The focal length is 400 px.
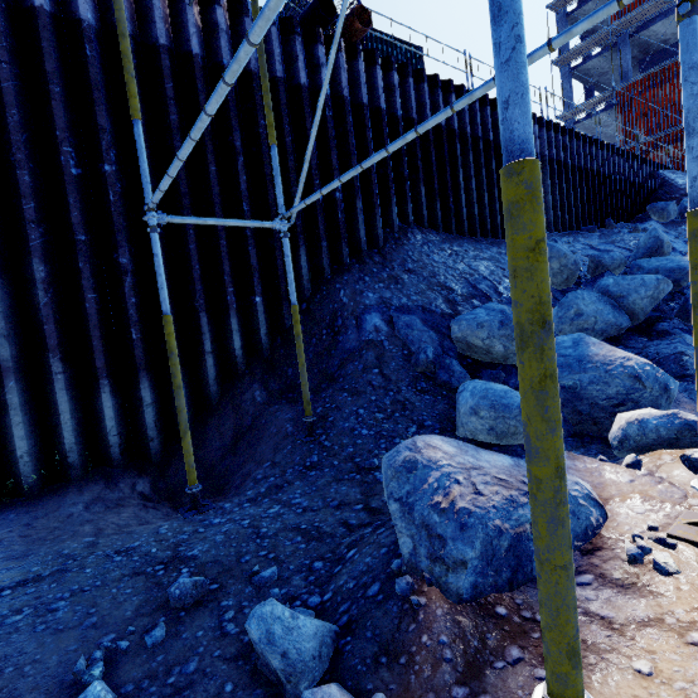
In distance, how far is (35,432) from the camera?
17.8ft

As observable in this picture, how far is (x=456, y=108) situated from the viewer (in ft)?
9.28

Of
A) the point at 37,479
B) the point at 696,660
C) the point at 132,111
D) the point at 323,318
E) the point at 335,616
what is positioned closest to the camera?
the point at 696,660

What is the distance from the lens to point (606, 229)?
46.6 ft

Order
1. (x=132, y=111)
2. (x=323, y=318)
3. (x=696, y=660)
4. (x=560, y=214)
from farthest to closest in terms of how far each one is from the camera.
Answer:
1. (x=560, y=214)
2. (x=323, y=318)
3. (x=132, y=111)
4. (x=696, y=660)

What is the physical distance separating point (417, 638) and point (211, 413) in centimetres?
545

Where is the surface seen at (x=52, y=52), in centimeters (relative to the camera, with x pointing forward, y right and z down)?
(556, -398, -398)

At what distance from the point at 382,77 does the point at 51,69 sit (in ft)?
21.1

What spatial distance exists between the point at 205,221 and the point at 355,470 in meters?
3.19

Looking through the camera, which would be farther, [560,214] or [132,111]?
[560,214]

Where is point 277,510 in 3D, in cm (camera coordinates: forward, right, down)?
(384, -68, 155)

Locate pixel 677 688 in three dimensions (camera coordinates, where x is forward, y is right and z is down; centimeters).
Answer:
(130, 109, 113)

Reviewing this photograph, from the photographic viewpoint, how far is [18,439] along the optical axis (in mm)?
5227

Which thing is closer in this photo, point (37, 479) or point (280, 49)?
point (37, 479)

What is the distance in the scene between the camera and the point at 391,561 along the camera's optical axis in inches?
88.3

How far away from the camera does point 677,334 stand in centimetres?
694

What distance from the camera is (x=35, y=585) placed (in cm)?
315

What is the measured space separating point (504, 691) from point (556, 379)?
4.27 feet

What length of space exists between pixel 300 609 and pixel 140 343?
196 inches

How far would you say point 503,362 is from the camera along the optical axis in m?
6.03

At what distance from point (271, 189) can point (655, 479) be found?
6.96 m

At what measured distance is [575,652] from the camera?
3.35 feet
